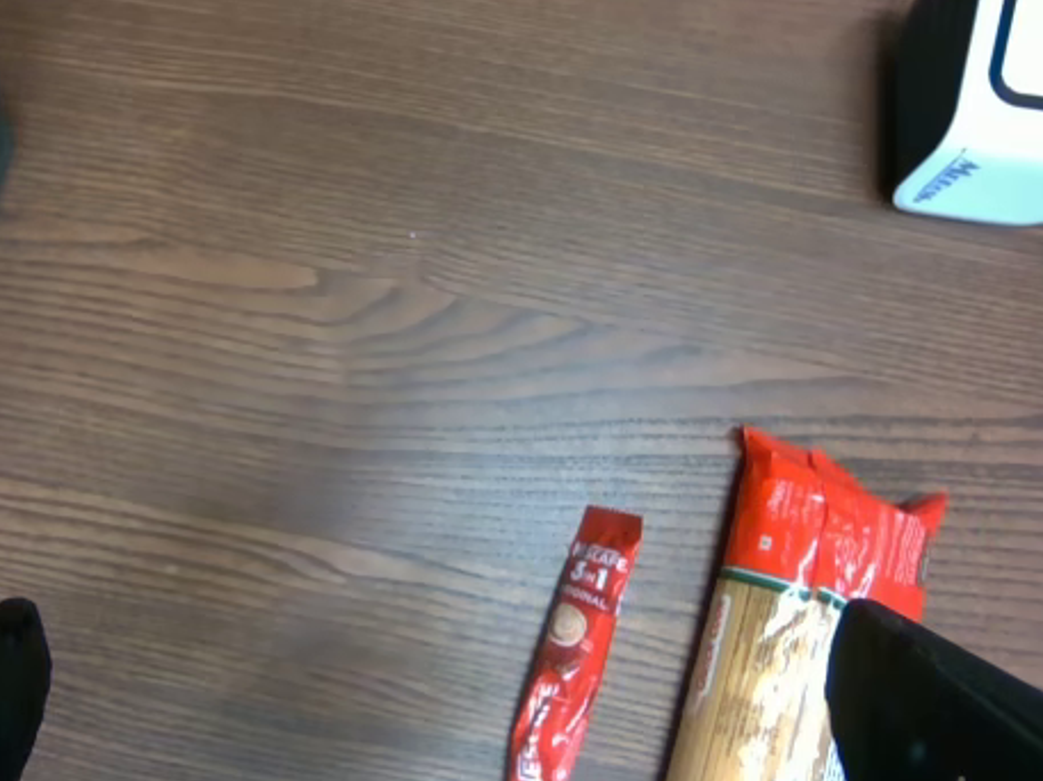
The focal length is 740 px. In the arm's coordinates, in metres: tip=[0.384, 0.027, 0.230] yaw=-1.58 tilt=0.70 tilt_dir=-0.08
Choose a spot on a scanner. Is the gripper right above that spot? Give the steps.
Scanner: at (1030, 90)
Where the gripper would land: (389, 588)
Error right in the picture ≈ 0.272 m
Error up in the picture ≈ 0.215 m
Picture right, in the arm's axes = (cos(yaw), sin(yaw)) = (cos(-1.58), sin(-1.58)) = (-0.009, -1.000)
Picture up, in the arm's axes = (-sin(yaw), cos(yaw)) = (1.000, -0.009)
Move = error right × picture right + error up × picture up = 0.272 × (-0.009, -1.000) + 0.215 × (1.000, -0.009) = (0.213, -0.274) m
Target = tip + move = (0.384, 0.027) + (0.213, -0.274) = (0.597, -0.247) m
Distance to move = √(0.213² + (-0.274)²) = 0.347 m
Lined up (within 0.02 m)? 0.347 ≥ 0.02, so no
